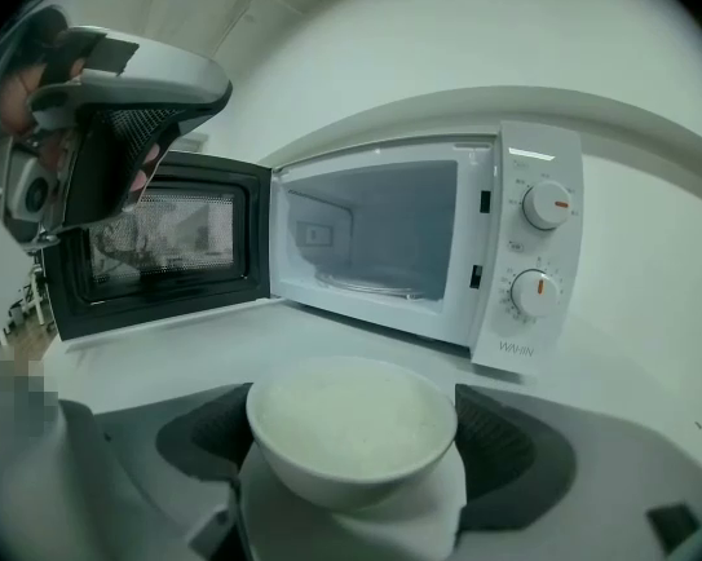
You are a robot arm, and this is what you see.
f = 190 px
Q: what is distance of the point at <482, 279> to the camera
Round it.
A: 17 cm.
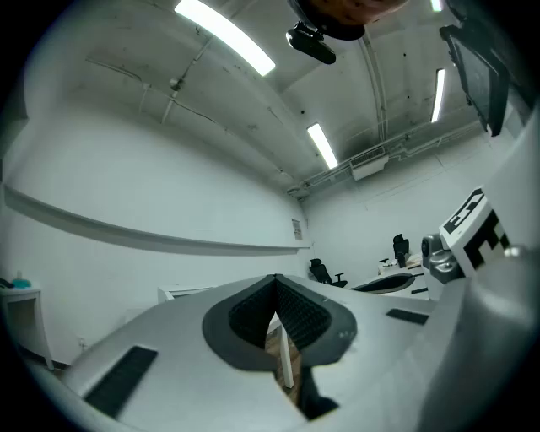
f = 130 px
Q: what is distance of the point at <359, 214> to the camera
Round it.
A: 273 cm.
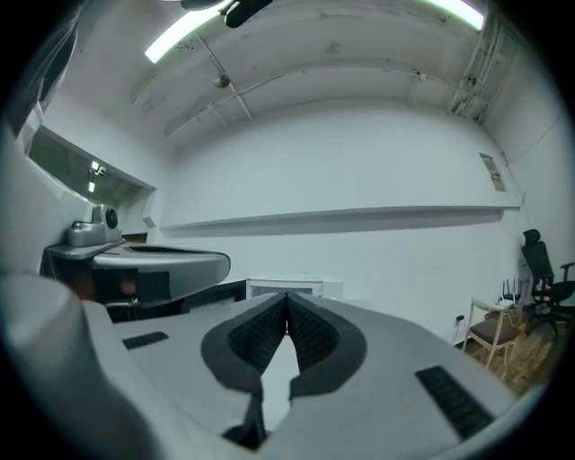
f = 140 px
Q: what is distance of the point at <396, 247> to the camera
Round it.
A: 89 cm.
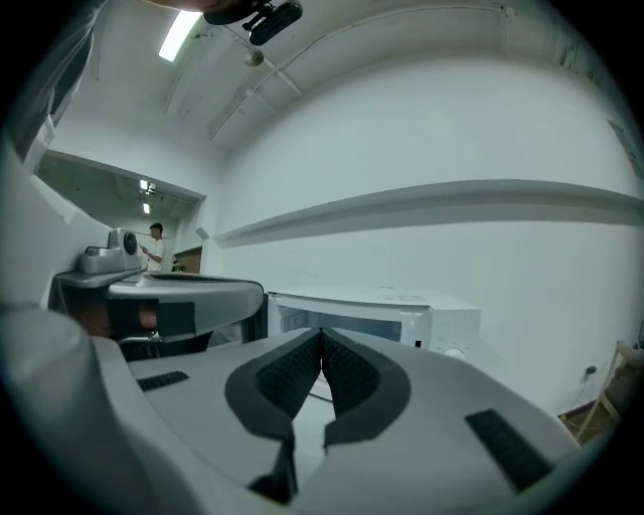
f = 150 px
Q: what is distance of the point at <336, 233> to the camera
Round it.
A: 93 cm.
